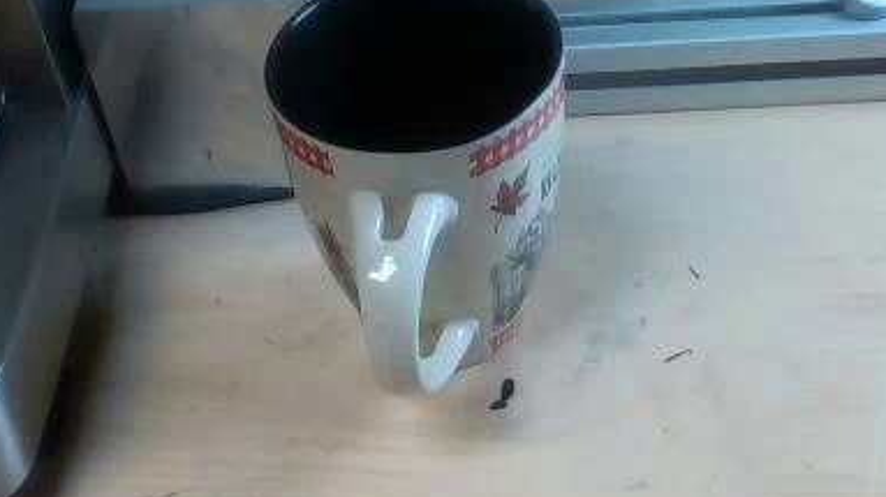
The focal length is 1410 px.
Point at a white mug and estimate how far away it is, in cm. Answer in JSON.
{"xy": [417, 79], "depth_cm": 43.1}
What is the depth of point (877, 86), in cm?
51.3
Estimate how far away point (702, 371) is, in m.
0.44
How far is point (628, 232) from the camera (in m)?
0.49
